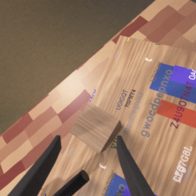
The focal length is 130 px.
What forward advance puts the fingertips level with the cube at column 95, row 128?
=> 1.3 cm
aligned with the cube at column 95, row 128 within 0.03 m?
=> yes
